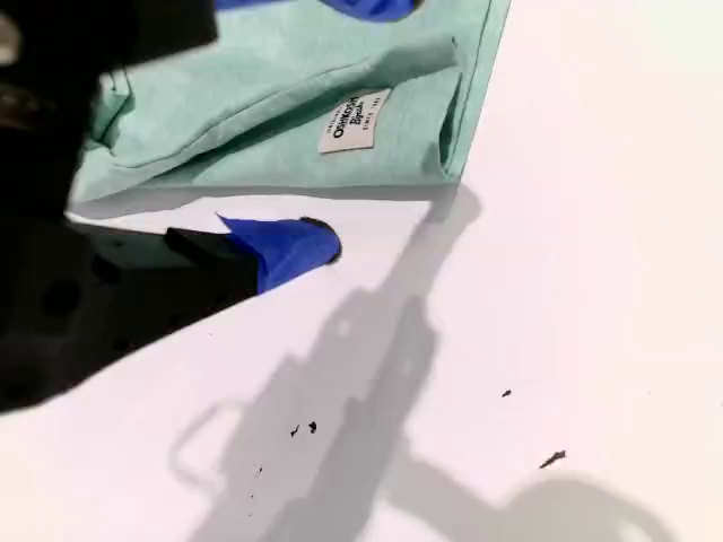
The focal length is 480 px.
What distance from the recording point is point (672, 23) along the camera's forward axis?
0.141m

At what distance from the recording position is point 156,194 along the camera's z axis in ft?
0.744

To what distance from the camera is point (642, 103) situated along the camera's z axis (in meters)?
0.138

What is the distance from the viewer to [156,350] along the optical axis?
203mm

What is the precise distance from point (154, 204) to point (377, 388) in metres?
0.146

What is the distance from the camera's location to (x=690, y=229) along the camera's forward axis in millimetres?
123

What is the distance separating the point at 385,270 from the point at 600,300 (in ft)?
0.217

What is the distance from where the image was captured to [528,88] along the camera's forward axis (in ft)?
0.509

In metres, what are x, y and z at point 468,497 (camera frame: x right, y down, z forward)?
(0.022, 0.070, 0.134)

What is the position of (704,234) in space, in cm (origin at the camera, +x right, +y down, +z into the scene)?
(7.8, -0.7, 12.2)

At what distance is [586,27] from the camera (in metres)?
0.152

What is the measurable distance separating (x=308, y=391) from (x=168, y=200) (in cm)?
12.1

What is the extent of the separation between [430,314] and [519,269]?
0.101ft

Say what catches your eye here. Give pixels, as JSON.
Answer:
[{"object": "white label", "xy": [355, 122]}]

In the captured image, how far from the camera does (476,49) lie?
160 millimetres

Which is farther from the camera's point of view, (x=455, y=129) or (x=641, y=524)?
(x=455, y=129)
